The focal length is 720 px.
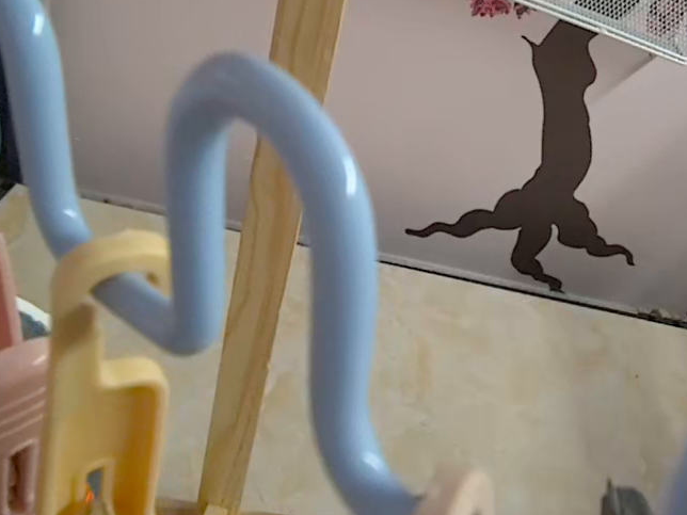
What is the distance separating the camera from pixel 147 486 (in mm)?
124

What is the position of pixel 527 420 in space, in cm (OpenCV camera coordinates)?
(15.6, 12.5, 59.9)

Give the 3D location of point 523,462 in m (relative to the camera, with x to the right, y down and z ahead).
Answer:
(0.144, 0.147, 0.569)

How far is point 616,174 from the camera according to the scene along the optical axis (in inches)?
28.16

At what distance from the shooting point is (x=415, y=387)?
0.61m

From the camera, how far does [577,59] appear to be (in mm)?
646

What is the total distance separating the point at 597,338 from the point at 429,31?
1.076ft

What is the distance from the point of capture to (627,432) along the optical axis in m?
0.61

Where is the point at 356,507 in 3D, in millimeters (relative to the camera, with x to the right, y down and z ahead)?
(3, 27, 93)

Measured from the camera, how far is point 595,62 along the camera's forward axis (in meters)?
0.65

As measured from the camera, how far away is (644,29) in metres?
0.61

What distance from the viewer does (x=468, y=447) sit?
0.57 metres

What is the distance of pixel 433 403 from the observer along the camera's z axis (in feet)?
1.97
